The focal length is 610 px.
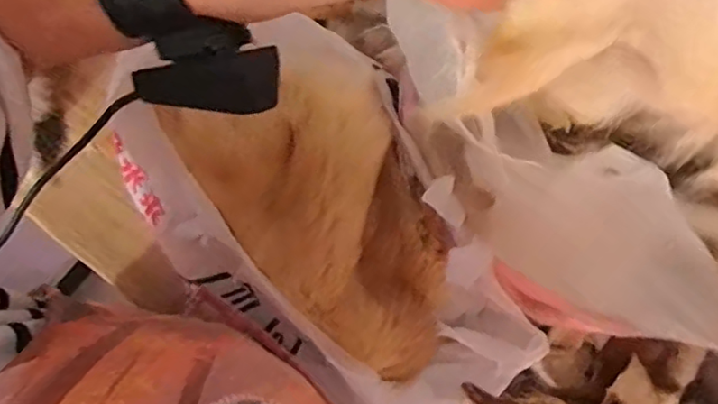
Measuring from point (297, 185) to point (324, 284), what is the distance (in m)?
0.062

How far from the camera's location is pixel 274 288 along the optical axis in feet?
1.251

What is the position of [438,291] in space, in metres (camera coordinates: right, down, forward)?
(0.055, 0.062, 0.420)

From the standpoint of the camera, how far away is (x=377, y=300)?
398 millimetres

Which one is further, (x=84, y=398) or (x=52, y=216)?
(x=52, y=216)

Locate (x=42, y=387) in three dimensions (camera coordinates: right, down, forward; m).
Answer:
(-0.133, 0.078, 0.255)

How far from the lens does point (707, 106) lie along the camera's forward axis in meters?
0.187

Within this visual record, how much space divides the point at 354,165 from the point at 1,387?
0.203 metres

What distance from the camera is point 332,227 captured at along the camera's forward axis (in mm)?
358

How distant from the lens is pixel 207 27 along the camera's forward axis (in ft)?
0.908

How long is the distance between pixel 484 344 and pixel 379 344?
92mm

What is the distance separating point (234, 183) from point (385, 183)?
0.315 feet

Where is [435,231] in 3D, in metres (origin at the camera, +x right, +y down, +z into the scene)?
(0.051, 0.020, 0.405)

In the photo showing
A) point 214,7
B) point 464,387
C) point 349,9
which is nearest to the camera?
point 214,7

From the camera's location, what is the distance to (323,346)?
0.392 meters

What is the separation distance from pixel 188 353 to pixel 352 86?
0.174 m

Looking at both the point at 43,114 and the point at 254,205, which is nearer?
the point at 254,205

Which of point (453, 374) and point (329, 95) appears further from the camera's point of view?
point (453, 374)

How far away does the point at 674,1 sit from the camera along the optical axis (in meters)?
0.176

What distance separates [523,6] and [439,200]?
0.487 feet

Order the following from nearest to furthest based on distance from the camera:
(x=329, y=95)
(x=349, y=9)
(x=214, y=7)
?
1. (x=214, y=7)
2. (x=329, y=95)
3. (x=349, y=9)

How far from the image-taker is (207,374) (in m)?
0.300

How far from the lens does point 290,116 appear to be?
1.165 ft
